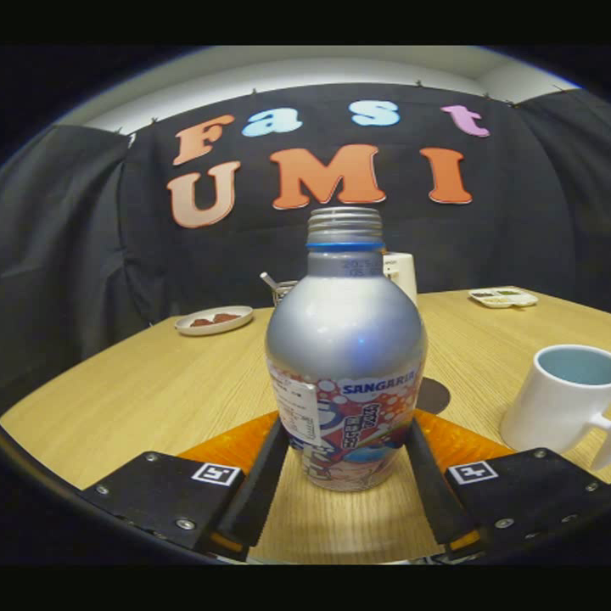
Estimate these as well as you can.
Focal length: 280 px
Question: What's the straight distance from the orange coaster at pixel (467,441) over to the small dark disc at pixel (434,395)?
(a) 15 cm
(b) 7 cm
Answer: a

Question: Could you tell me the width of the bottle at pixel (345,356)?
(a) 3 cm
(b) 6 cm
Answer: b

Question: I'm trying to figure out if the orange coaster at pixel (467,441) or the small dark disc at pixel (434,395) is closer to the camera. Which?
(a) the small dark disc
(b) the orange coaster
Answer: b

